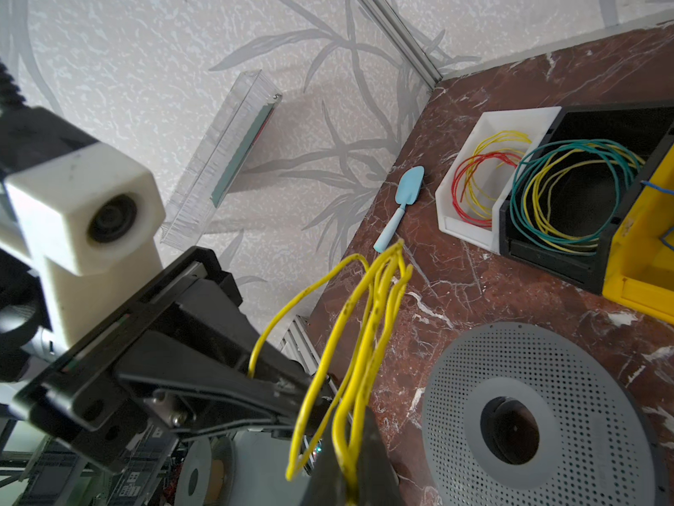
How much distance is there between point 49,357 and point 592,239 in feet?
1.48

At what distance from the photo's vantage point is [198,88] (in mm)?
597

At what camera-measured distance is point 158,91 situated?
1.881ft

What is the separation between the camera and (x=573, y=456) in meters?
0.23

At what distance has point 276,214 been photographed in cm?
73.5

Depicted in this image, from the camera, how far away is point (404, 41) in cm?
70.8

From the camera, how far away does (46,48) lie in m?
0.50

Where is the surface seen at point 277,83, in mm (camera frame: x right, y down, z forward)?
(-132, -358, 650)

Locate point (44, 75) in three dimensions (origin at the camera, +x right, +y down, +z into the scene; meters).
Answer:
(-0.498, -0.284, 0.508)

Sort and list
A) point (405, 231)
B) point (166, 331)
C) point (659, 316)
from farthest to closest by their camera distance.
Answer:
1. point (405, 231)
2. point (659, 316)
3. point (166, 331)

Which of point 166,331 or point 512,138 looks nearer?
point 166,331

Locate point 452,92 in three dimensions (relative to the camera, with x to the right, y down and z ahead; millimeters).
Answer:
(277, -358, 671)

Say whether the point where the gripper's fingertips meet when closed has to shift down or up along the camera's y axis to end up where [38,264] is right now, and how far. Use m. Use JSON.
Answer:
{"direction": "up", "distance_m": 0.048}

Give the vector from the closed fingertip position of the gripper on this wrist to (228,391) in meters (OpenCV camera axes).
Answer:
(-0.049, 0.004, 0.029)

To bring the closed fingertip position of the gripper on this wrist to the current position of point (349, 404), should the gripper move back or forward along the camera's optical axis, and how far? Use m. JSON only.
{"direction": "back", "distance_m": 0.017}

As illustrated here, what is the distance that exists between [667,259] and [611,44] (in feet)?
1.10

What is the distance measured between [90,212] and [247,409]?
0.334ft

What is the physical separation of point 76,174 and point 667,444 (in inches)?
16.90

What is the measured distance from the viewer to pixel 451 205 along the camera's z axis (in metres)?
0.46

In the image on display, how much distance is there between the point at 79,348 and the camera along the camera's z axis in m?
0.13

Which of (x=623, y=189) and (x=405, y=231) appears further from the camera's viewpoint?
(x=405, y=231)

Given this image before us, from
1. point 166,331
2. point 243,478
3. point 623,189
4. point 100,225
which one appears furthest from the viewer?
point 243,478

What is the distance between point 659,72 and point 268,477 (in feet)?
3.06

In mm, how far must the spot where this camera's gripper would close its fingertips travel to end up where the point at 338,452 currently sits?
24

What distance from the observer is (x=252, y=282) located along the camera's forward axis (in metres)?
0.76

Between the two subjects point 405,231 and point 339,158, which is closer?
point 405,231

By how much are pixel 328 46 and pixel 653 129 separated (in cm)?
61.4
